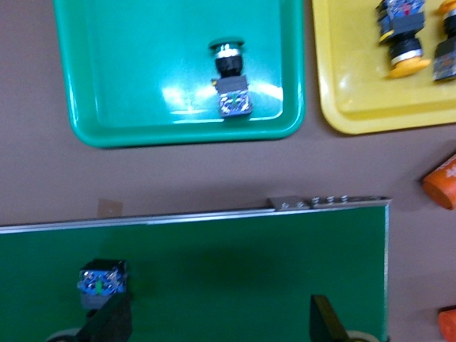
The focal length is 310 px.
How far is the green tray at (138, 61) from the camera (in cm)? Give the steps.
True size: about 25.1 cm
Opposite edges: (64, 73), (303, 73)
Apparent size = 303 - 64 = 239 px
Distance from the camera = focal length * true size / apparent size = 310 * 25.1 / 239 = 32.6 cm
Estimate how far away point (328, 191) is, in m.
0.363
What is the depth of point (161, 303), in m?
0.311
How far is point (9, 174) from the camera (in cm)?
36.0
